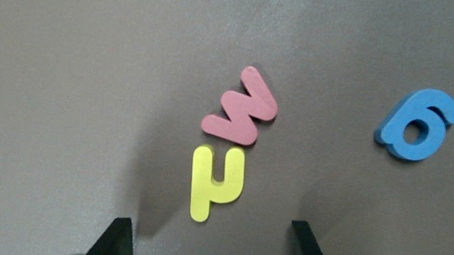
Input: Planning a pinch grasp on the small blue letter: how wide is it? Roughly is fine. Write numbers in words.
Output: Thirty-four millimetres
